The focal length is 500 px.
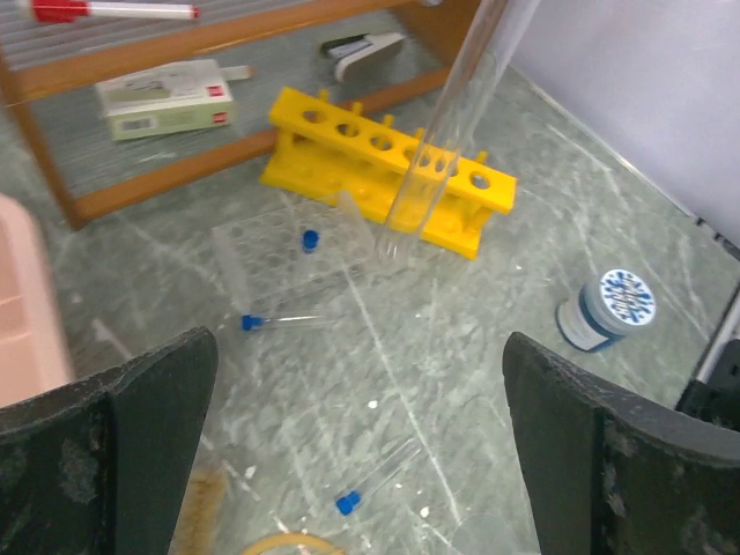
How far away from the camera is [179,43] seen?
0.35 metres

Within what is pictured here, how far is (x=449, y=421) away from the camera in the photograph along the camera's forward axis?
1.431ft

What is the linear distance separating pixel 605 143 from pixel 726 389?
1.123 feet

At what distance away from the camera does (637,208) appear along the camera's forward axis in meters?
0.62

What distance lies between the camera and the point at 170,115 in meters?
0.46

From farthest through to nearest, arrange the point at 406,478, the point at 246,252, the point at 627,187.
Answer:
the point at 627,187
the point at 246,252
the point at 406,478

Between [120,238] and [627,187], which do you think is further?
[627,187]

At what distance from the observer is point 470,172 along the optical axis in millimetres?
453

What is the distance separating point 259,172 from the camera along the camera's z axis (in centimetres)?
50.9

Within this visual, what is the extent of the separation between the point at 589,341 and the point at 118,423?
471 millimetres

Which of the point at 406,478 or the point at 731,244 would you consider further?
the point at 731,244

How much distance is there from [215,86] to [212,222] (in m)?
0.13

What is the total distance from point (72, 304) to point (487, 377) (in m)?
0.36

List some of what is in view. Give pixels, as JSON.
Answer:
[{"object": "clear glass test tube", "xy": [444, 127]}]

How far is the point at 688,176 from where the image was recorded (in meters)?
0.67

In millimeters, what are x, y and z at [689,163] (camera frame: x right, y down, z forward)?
(428, -152, 655)

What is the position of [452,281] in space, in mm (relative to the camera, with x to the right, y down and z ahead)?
(84, 4, 504)

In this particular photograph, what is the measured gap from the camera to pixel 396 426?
42.4 cm
